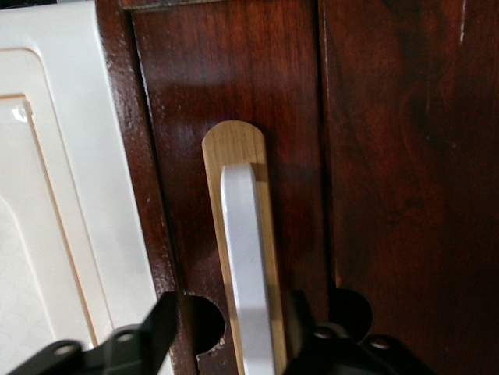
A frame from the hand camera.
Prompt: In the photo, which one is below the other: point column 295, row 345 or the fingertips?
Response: point column 295, row 345

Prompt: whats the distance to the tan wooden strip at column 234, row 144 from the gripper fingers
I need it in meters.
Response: 0.078 m

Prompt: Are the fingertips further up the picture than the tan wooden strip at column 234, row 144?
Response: no

